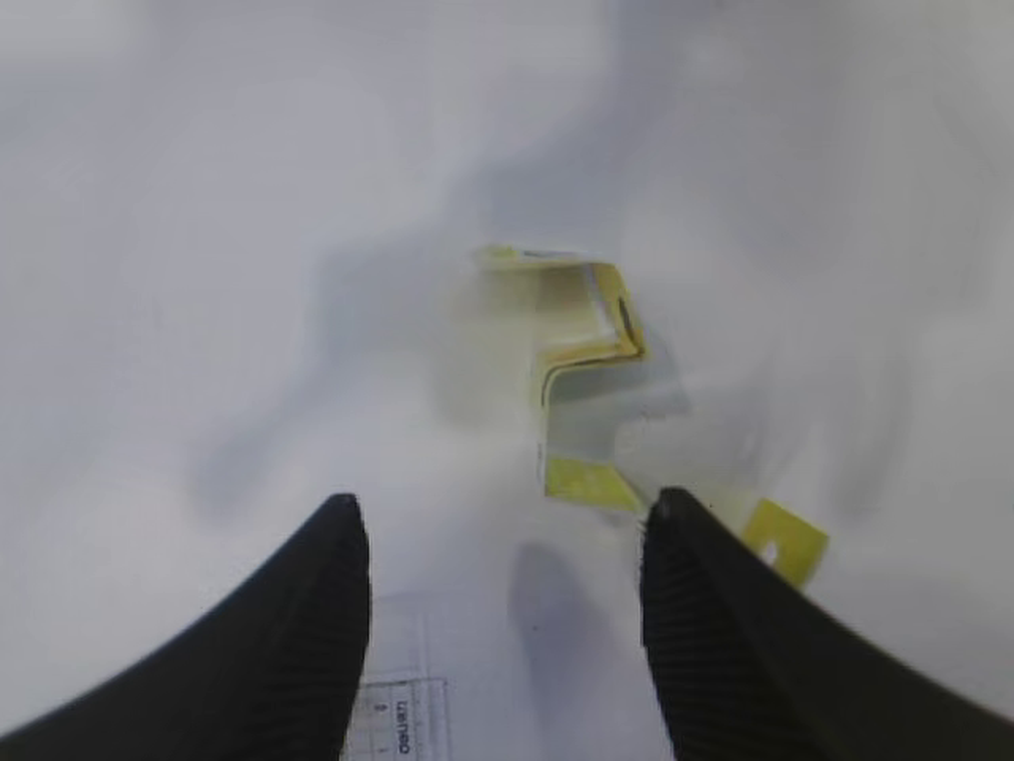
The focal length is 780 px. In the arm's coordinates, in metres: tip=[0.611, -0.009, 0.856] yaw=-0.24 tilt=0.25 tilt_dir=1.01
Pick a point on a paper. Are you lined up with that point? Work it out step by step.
Paper: pixel (587, 482)
Going straight down, the gripper lands at: (474, 405)
Offset right in the image ~ 0.027 m
Offset up in the image ~ -0.020 m
Image right, in the arm's axes = (cos(yaw), sin(yaw)) = (cos(-0.24), sin(-0.24)) = (0.971, -0.238)
Image up, in the arm's axes = (-sin(yaw), cos(yaw)) = (0.238, 0.971)
Move = offset right * image right + offset up * image up = 0.027 * (0.971, -0.238) + (-0.020) * (0.238, 0.971) = (0.021, -0.026) m
Goal = tip + move = (0.611, -0.009) + (0.021, -0.026) = (0.632, -0.035) m
Distance to move = sqrt(0.021**2 + (-0.026)**2) = 0.033 m
Lined up (within 0.02 m)? 0.033 >= 0.02, so no
